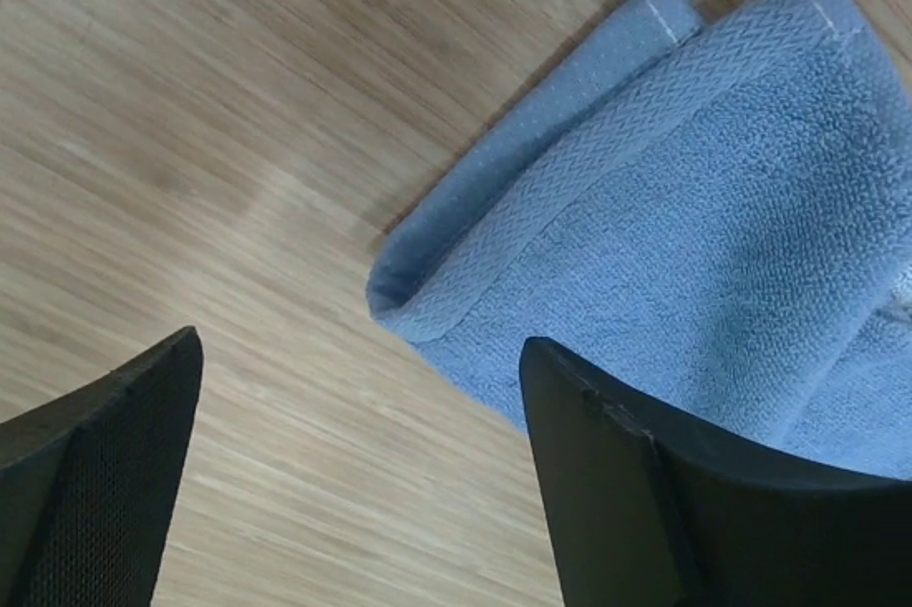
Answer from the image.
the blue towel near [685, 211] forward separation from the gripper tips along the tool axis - 3 centimetres
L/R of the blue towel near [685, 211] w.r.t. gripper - right
